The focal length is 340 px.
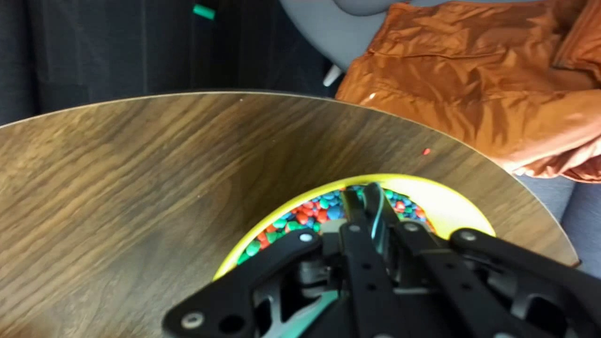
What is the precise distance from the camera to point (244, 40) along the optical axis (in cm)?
113.2

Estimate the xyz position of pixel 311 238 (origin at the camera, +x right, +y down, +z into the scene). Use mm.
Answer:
(3, 23, 119)

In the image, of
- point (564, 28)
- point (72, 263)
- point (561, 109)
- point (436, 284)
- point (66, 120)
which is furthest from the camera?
point (564, 28)

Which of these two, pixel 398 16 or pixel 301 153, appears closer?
pixel 301 153

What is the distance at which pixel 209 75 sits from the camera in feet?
3.73

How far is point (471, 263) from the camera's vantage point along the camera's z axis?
0.11m

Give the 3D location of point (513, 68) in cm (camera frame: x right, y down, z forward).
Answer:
(39.1, -19.2, 64.0)

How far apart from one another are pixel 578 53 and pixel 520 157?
0.20 meters

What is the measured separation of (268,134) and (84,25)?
1.09 m

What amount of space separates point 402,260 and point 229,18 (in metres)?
1.14

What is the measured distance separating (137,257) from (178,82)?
1015 millimetres

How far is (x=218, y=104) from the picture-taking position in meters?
0.20

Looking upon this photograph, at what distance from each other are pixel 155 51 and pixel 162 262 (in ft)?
3.38

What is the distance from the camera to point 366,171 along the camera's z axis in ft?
0.76

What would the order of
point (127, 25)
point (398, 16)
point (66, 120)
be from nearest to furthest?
point (66, 120) → point (398, 16) → point (127, 25)

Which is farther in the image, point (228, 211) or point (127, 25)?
point (127, 25)

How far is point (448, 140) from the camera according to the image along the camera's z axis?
238 millimetres

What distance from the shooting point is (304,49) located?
1.20 metres

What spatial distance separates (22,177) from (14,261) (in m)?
0.05

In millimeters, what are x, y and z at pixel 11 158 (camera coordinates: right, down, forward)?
(-154, -7, 181)

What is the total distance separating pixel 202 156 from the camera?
0.20m

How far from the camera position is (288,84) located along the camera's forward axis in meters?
1.21

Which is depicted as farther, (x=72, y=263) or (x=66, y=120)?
(x=72, y=263)
